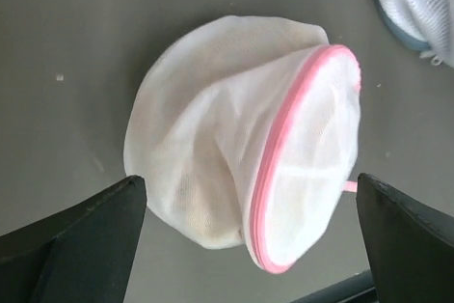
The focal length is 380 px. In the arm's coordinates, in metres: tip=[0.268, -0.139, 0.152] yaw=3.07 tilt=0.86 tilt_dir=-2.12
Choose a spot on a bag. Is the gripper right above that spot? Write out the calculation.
Bag: at (242, 152)
Where the gripper would land: (186, 151)
Offset right in the picture ≈ 0.024 m
Offset up in the picture ≈ 0.001 m
Picture right, in the arm's axes = (cos(yaw), sin(yaw)) = (cos(3.07), sin(3.07)) = (-0.997, 0.072)
Picture up, in the arm's axes = (-sin(yaw), cos(yaw)) = (-0.072, -0.997)
Move = offset right × picture right + offset up × picture up = 0.024 × (-0.997, 0.072) + 0.001 × (-0.072, -0.997) = (-0.024, 0.001) m
Target = tip + move = (0.268, -0.139) + (-0.024, 0.001) = (0.244, -0.138) m
Length of the move = √((-0.024)² + 0.001²) = 0.024 m
Lined up (within 0.02 m)? 0.024 ≥ 0.02, so no
